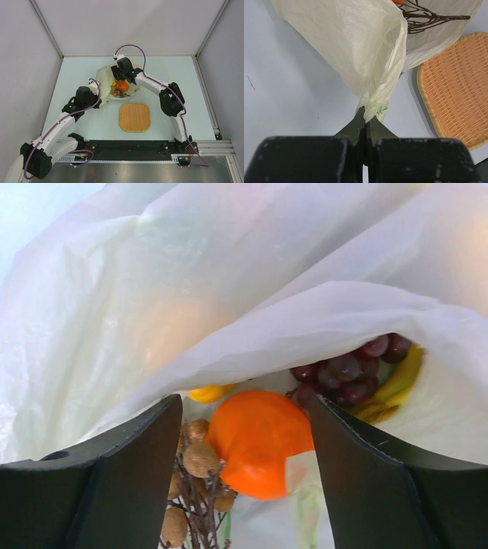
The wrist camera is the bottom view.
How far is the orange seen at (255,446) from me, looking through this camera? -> 20.2 centimeters
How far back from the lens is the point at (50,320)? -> 27.4 centimeters
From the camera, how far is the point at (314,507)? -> 24.8 centimeters
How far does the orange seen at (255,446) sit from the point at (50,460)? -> 14.5 centimeters
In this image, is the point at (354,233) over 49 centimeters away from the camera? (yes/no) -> No
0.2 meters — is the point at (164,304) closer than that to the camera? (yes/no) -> No
